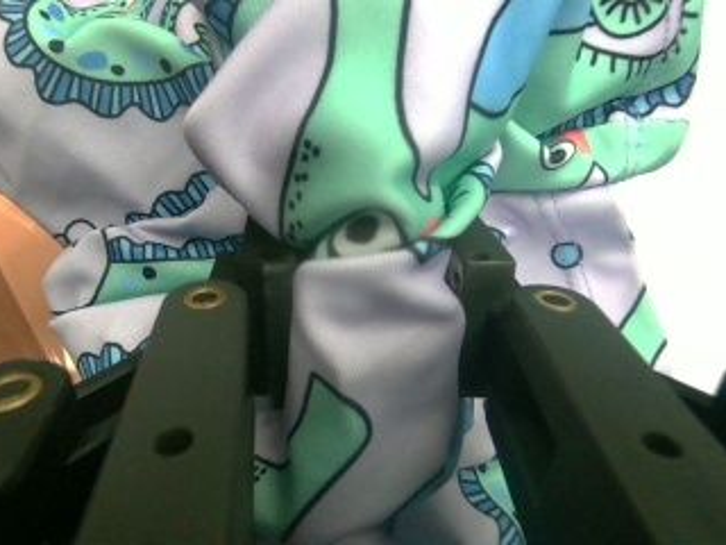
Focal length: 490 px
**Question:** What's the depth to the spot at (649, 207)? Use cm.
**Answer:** 29.7 cm

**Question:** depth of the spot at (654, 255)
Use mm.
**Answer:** 290 mm

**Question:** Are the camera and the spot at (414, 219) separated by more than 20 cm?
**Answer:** no

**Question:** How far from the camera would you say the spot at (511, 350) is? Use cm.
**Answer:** 7.9 cm

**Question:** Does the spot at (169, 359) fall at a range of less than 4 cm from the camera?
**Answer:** no

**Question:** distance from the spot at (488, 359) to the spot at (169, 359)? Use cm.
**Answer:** 5.3 cm

